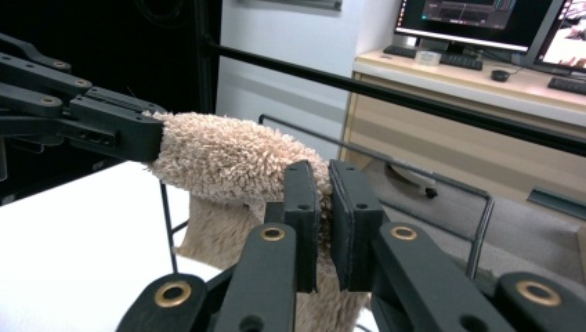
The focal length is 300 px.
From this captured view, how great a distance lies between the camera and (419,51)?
128.4 centimetres

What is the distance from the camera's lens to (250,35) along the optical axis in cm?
159.3

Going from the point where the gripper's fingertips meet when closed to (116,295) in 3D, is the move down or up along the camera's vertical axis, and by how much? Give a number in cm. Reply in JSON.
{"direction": "down", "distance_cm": 16.3}

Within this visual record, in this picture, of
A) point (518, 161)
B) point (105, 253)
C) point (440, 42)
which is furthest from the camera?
point (440, 42)

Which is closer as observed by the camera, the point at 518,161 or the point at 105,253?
the point at 105,253

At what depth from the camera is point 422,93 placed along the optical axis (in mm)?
1213

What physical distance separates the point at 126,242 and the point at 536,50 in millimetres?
1620

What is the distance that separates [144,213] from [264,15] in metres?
1.287

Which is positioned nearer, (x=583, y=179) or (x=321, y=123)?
(x=583, y=179)

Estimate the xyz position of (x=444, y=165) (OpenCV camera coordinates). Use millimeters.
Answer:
(660, -2, 1300)

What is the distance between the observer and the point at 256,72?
170.6 cm

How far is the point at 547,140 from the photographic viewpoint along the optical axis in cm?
77.2

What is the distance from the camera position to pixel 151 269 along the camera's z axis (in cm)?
43.1

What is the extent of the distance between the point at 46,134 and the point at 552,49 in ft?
5.408

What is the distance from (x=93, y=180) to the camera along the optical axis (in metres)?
0.595

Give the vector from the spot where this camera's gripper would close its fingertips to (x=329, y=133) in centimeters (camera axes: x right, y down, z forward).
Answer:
(18.4, -17.4, 145.0)

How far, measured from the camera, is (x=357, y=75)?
53.08 inches

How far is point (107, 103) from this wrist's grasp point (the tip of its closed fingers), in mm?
111

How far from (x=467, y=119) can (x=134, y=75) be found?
1403mm

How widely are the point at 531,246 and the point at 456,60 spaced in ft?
3.156

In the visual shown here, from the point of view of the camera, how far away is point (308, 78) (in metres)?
1.155

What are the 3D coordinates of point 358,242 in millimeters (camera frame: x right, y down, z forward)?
(16, 19, 74)

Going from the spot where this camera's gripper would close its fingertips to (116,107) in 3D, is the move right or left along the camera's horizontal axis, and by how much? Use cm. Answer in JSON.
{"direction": "left", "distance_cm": 9.3}

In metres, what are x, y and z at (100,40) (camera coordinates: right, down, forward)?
(-0.811, -0.527, 1.258)

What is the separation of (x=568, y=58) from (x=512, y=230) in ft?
2.708

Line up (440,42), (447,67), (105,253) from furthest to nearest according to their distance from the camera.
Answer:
(440,42) > (447,67) > (105,253)
